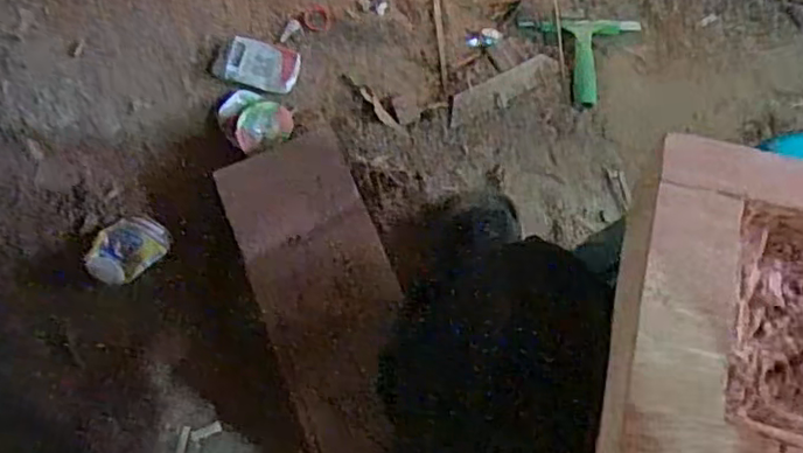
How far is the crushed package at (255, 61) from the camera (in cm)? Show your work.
Edge pixels: (217, 54), (298, 76)
Physical size: about 10.5 cm
Size in pixels = sqrt((298 - 217)^2 + (76 - 54)^2) = 84 px
Focal length: about 730 px
Distance from the camera = focal length * physical size / size in pixels = 730 * 10.5 / 84 = 91.2 cm
